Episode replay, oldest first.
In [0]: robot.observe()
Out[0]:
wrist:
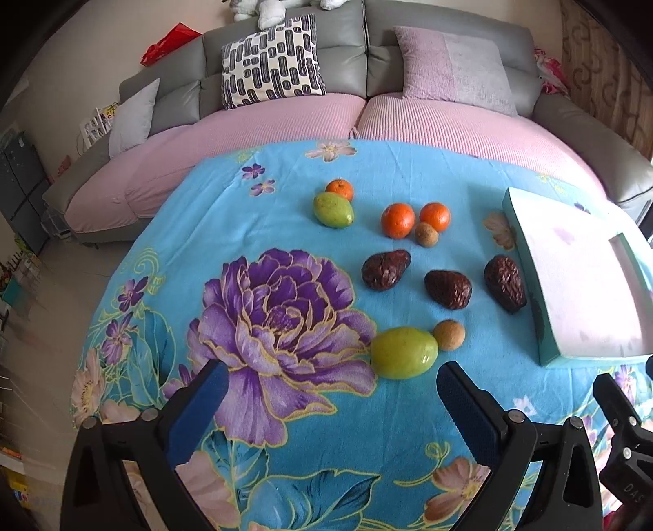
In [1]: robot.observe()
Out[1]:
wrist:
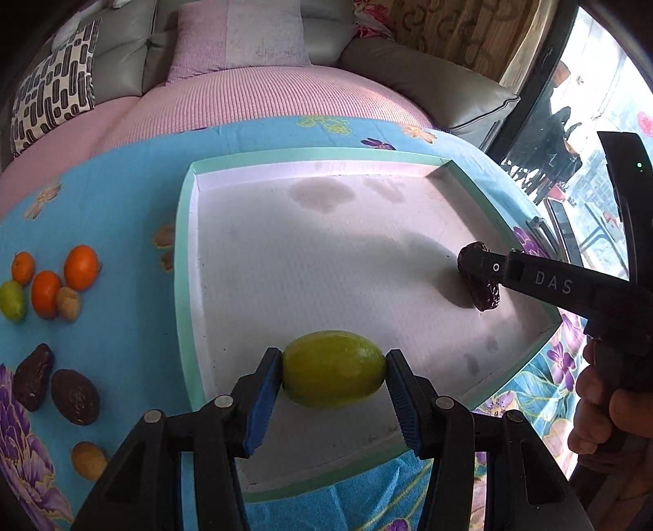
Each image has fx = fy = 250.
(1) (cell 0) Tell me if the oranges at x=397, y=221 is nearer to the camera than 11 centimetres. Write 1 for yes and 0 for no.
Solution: 0
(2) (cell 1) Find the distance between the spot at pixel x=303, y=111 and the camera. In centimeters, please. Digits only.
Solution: 35.0
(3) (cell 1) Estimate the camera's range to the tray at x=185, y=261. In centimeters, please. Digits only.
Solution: 12.9
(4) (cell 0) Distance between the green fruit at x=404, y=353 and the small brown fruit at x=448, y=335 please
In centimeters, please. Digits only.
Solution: 4.5
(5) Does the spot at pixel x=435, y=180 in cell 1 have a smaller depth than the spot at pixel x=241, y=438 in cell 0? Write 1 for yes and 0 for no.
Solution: 0
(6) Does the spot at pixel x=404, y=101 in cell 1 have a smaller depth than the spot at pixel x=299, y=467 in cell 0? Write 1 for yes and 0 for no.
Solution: 0
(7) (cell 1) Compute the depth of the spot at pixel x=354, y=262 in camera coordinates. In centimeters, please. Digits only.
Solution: 18.2
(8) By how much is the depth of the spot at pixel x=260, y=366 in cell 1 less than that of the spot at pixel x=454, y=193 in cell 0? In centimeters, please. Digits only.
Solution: 20.6
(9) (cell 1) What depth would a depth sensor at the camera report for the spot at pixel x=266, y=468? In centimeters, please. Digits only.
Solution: 10.4
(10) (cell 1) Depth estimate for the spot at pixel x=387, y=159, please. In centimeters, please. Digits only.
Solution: 23.9
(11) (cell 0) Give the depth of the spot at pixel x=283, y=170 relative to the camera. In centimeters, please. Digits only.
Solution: 36.5
